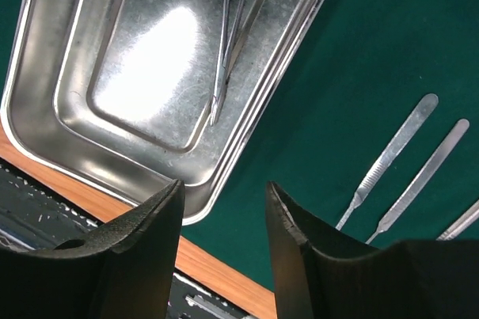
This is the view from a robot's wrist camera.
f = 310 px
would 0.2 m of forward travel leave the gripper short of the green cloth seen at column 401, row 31 no
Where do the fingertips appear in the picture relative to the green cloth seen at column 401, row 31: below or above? below
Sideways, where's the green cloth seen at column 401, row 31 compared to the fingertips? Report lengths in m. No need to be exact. 0.12 m right
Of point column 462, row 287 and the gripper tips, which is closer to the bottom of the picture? point column 462, row 287
